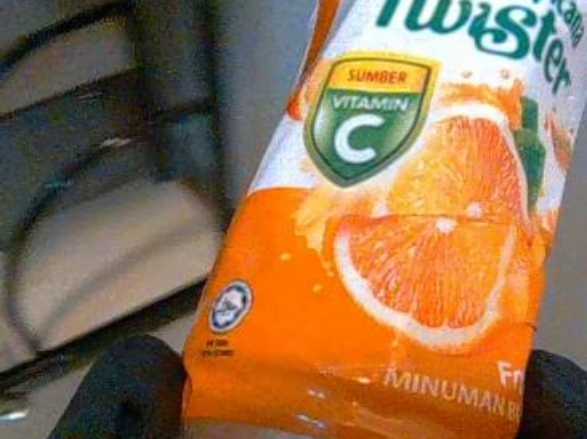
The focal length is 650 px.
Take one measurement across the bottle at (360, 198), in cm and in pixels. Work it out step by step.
True size ≈ 4.5 cm
Edges: (257, 173), (550, 244)
Apparent size = √((550 - 257)² + (244 - 173)²) = 301 px
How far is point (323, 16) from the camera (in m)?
0.116
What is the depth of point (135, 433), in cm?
7.5
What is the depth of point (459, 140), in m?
0.093
